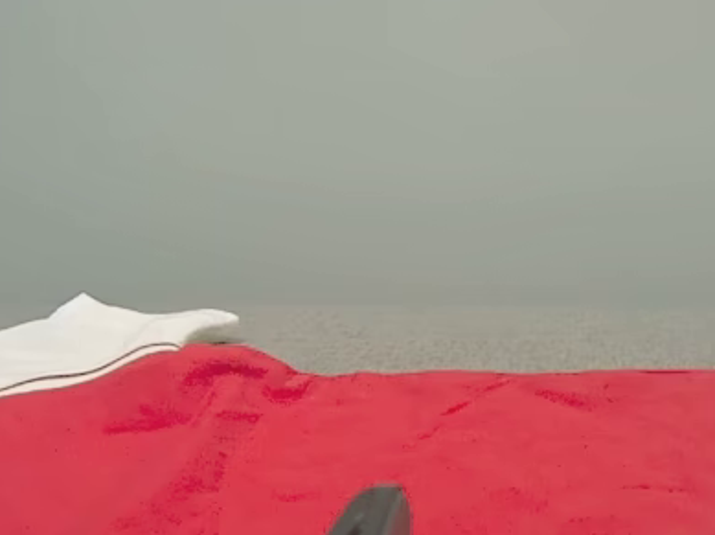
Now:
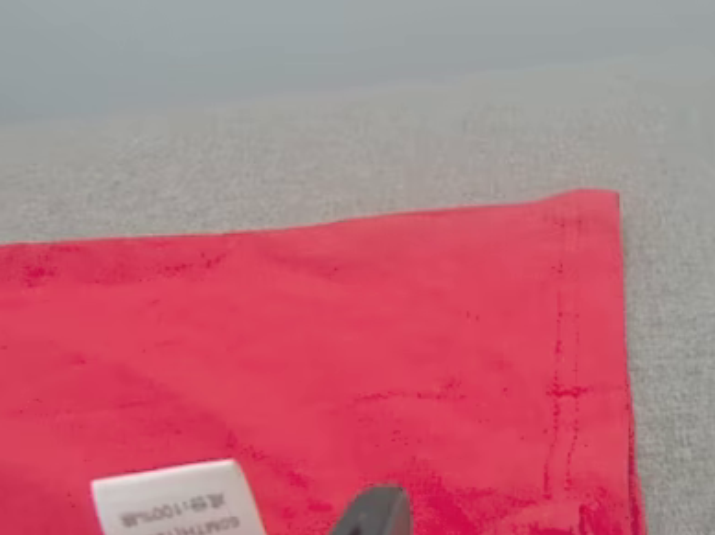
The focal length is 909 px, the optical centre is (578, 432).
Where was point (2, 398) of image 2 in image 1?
hidden
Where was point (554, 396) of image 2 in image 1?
out of view
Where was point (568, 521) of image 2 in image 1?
out of view
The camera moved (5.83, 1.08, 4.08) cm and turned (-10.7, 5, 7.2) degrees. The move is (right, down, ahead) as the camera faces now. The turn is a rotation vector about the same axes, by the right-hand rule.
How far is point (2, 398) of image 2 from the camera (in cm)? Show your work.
In image 1: hidden, so can't triangulate
Depth ≈ 23.0 cm
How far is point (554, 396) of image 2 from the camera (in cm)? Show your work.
In image 1: out of view, so can't triangulate
Depth ≈ 21.4 cm
